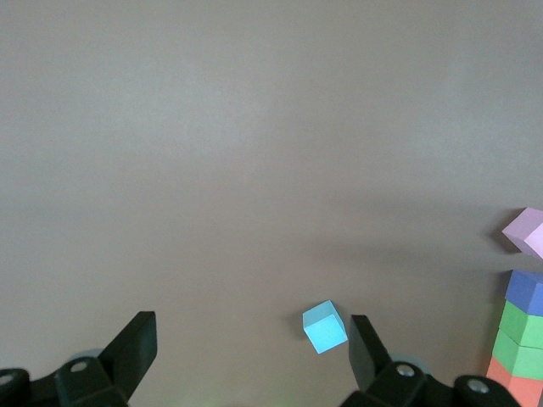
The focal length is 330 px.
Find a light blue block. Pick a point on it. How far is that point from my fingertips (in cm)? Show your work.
Where the fingertips would meet: at (253, 331), depth ≈ 16.4 cm
Light blue block: at (324, 326), depth ≈ 58.9 cm
Forward = object depth − fingertip depth = 58.9 − 16.4 = 42.5 cm
Right of the fingertips ≈ 10.1 cm
Down from the fingertips ≈ 15.3 cm
Total distance = √(forward² + right² + down²) = √(42.5² + 10.1² + 15.3²) = 46.3 cm
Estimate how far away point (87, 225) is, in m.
0.64
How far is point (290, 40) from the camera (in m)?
0.57
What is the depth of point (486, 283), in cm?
62.8
